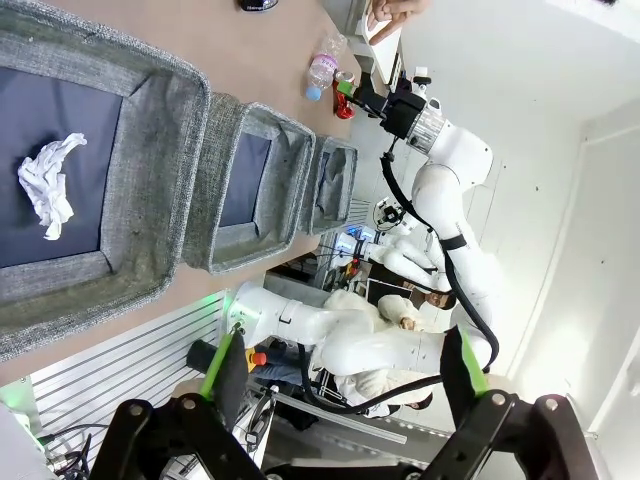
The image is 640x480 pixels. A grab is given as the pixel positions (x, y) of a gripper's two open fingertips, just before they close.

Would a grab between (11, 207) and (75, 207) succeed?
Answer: Yes

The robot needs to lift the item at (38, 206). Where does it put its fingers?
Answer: [[43, 232], [55, 126]]

